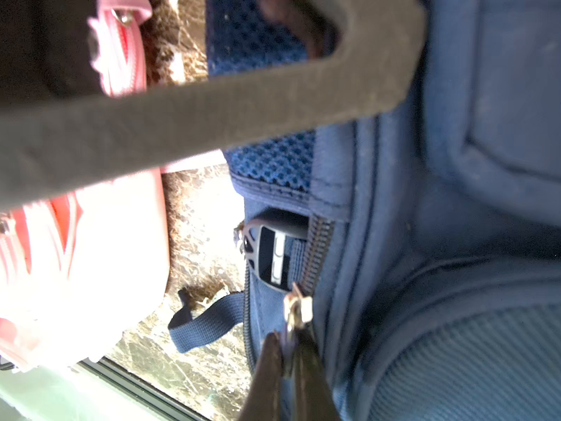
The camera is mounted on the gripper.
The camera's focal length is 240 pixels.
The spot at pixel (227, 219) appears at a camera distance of 15.2 cm.
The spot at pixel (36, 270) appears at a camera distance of 16.4 cm.
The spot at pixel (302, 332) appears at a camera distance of 8.6 cm.
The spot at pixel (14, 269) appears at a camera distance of 16.3 cm.
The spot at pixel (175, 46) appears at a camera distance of 11.9 cm.
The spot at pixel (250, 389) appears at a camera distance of 6.5 cm.
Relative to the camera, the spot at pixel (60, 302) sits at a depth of 16.7 cm.
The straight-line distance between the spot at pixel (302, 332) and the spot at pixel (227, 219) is 8.6 cm.
